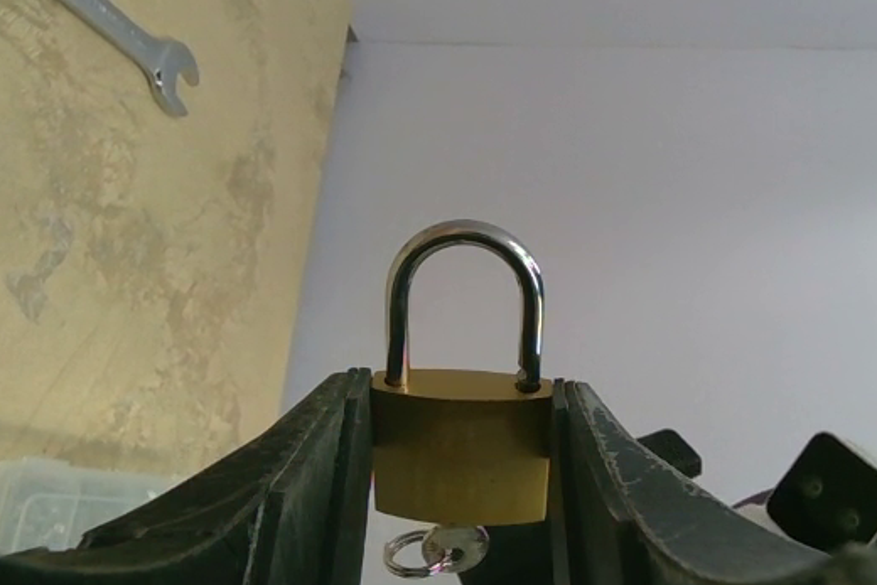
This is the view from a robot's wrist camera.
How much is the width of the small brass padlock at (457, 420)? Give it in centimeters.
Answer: 3.0cm, roughly.
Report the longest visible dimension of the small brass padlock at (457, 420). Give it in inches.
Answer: It comes to about 2.4in.
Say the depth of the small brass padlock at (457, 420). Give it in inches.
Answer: Looks like 5.4in.
